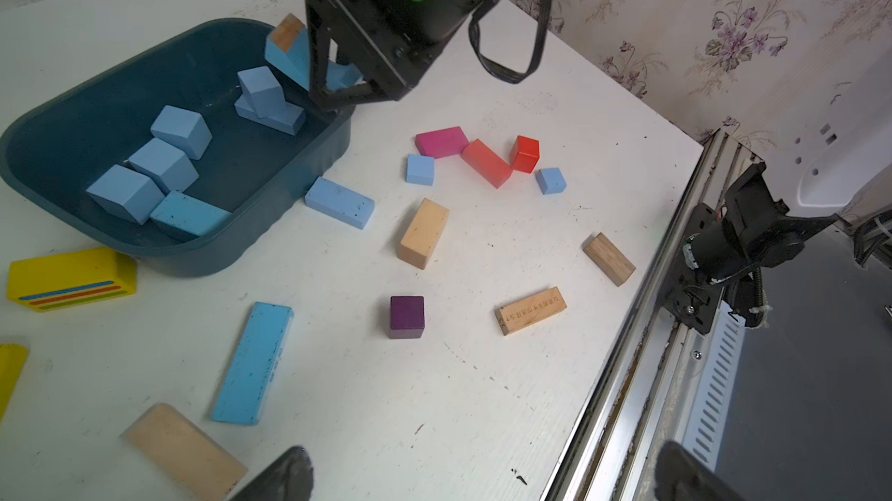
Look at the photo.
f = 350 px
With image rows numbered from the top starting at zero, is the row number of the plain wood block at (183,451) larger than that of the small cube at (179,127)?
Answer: yes
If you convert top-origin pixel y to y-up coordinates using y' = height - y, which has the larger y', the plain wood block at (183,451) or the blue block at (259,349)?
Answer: the blue block
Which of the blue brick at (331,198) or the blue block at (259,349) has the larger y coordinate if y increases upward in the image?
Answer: the blue brick
